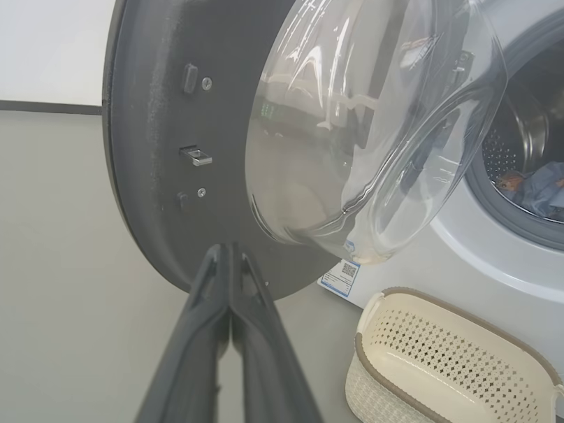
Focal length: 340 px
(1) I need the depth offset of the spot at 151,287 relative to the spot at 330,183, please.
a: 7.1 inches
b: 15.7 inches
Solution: b
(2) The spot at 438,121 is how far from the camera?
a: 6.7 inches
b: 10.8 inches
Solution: b
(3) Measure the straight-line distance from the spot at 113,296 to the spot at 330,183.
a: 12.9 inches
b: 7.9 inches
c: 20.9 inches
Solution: c
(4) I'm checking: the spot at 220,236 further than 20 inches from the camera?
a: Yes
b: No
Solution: b
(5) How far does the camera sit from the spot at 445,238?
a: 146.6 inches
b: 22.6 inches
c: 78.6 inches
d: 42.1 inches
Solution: b
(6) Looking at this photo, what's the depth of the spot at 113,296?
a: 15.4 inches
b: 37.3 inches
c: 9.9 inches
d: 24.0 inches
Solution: d
